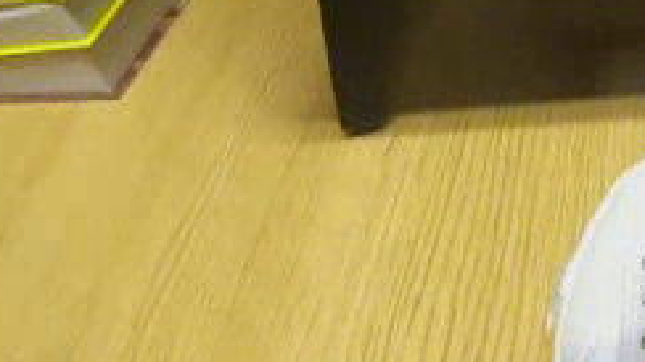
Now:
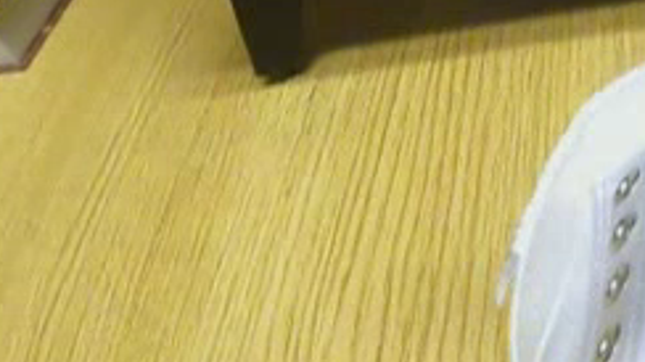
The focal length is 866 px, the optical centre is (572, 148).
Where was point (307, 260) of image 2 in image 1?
[387, 284]
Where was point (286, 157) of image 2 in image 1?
[366, 198]
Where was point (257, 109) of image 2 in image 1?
[340, 157]
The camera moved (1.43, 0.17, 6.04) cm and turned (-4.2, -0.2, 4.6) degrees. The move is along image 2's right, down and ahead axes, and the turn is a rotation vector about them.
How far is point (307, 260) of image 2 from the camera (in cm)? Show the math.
Match in image 1: (387, 284)
Lens distortion: too large to triangulate
Depth ≈ 22.8 cm
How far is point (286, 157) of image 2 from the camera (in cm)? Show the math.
Match in image 1: (366, 198)
Lens distortion: too large to triangulate
Depth ≈ 25.6 cm
